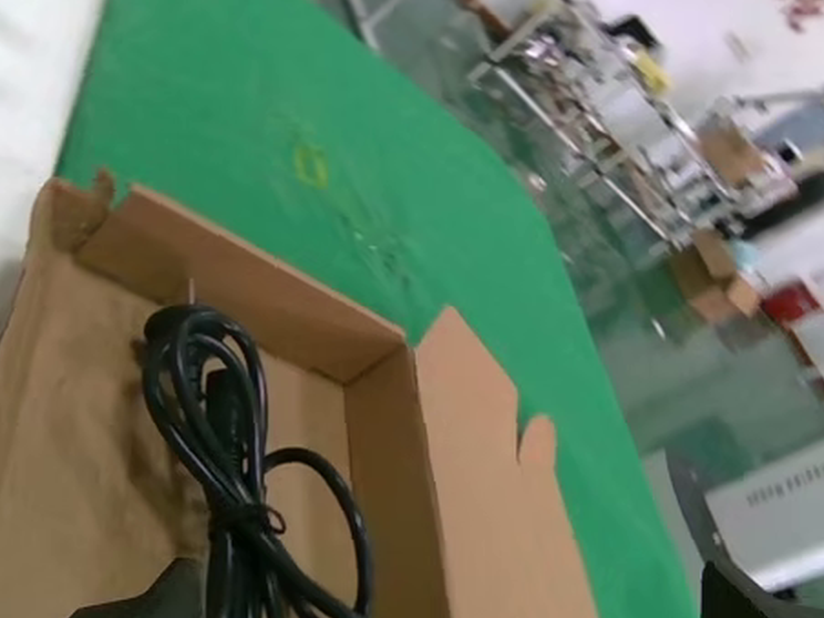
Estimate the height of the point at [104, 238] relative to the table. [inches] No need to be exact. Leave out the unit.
1
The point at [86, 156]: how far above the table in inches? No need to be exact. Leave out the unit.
0
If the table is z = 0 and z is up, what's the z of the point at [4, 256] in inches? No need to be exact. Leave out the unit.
0
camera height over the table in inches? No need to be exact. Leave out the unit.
10
